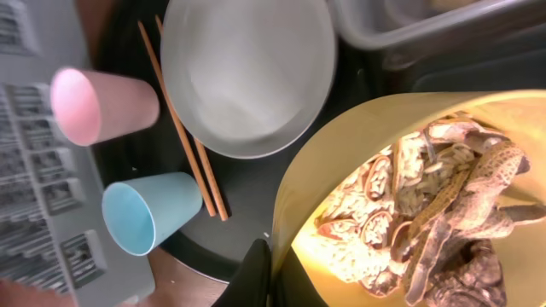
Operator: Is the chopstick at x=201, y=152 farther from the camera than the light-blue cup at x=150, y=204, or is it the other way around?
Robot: The chopstick.
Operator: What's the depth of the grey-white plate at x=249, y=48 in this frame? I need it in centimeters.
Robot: Approx. 26.6 cm.
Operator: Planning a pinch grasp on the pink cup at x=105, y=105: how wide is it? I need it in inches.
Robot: Approx. 2.7 in.
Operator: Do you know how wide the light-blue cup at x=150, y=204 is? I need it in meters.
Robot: Approx. 0.067 m.
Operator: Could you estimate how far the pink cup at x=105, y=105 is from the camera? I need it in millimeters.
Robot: Approx. 263 mm.
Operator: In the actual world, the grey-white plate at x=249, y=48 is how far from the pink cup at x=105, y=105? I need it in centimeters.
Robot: Approx. 14.9 cm.
